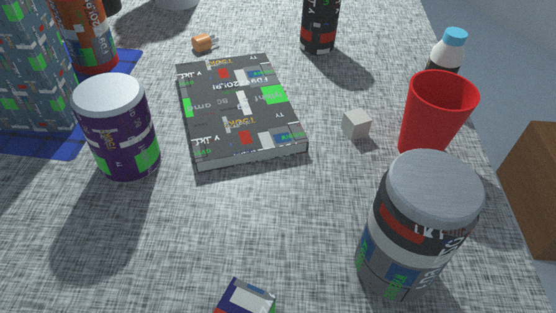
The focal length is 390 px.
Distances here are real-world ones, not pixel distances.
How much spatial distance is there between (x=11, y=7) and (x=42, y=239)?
0.781 ft

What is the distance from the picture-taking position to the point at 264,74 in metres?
0.59

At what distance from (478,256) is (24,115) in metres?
0.56

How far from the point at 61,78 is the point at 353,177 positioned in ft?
1.26

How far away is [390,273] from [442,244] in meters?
0.07

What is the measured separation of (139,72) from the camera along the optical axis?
614 millimetres

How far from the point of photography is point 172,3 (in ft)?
2.45

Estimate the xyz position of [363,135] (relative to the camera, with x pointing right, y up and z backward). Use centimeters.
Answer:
(11.7, 2.9, -53.2)

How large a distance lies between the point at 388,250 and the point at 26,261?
0.35m

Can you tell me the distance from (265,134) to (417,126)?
0.19m

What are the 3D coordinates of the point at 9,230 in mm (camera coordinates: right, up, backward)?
(-286, -78, -414)

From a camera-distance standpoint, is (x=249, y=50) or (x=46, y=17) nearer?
(x=46, y=17)

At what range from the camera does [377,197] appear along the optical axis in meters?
0.32

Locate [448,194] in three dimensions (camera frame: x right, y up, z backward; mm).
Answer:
(128, -29, -292)

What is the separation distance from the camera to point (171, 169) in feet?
1.58

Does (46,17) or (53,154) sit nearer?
(46,17)

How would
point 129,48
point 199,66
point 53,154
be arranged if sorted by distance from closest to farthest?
point 53,154 < point 199,66 < point 129,48

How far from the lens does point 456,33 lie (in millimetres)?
530

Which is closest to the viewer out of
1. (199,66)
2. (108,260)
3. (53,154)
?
(108,260)

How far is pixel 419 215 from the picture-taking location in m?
0.28

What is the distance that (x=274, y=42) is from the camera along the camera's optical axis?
27.23 inches

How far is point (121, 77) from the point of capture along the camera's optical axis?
1.388ft
